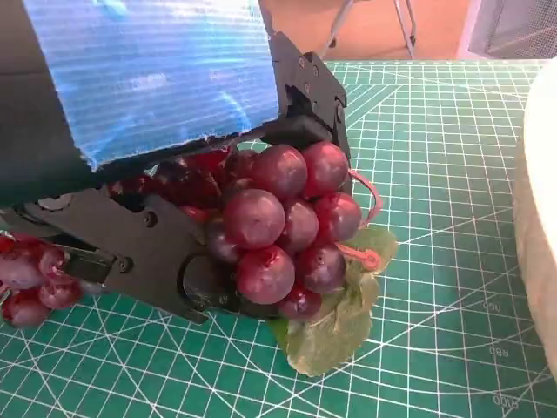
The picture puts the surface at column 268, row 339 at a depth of fourteen centimetres.
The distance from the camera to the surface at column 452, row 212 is seventeen centimetres.
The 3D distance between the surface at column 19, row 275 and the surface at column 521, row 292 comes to twenty centimetres.
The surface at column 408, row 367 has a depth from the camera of twelve centimetres.
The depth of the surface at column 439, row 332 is thirteen centimetres.
